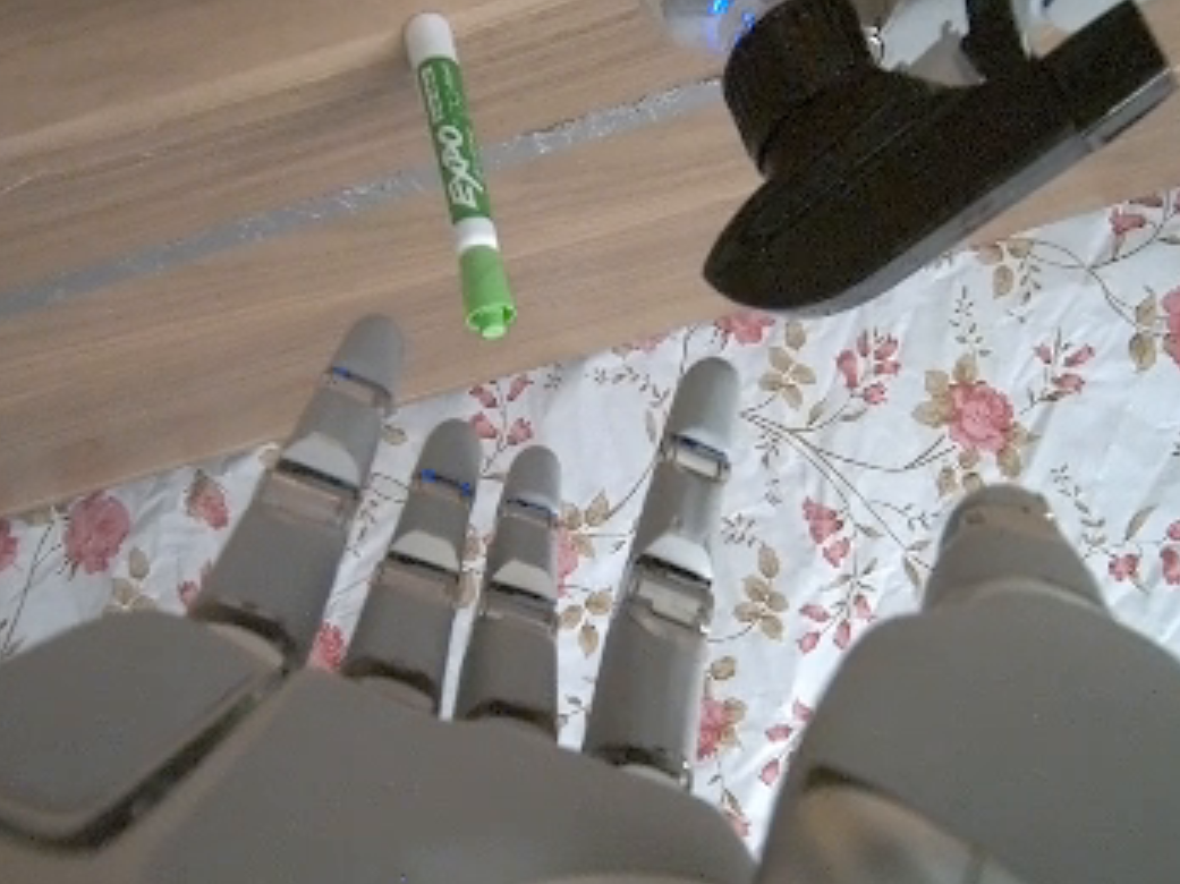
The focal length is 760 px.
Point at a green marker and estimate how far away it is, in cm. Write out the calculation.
Position in the image: (430, 52)
Opposite edges: (424, 14), (496, 336)
Span in pixels = √((496 − 424)² + (336 − 14)²) = 330 px
Real span ≈ 12.2 cm
Depth = focal length × real span / span in pixels = 760 × 12.2 / 330 = 28.1 cm
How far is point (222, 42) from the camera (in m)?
0.28
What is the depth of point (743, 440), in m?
0.63
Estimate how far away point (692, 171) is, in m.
0.43
